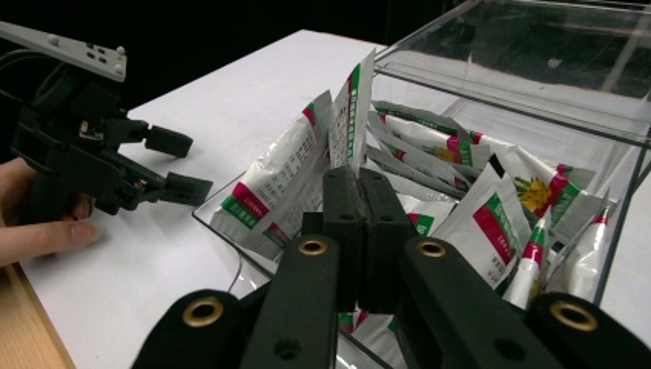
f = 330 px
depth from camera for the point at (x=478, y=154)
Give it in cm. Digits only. 18.4
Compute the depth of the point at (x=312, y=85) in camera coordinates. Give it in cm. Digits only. 44.2
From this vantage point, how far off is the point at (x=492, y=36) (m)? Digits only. 0.319
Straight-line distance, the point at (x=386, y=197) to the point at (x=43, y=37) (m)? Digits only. 0.242
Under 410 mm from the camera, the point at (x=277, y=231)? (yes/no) yes
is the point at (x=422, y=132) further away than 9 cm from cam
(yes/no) yes
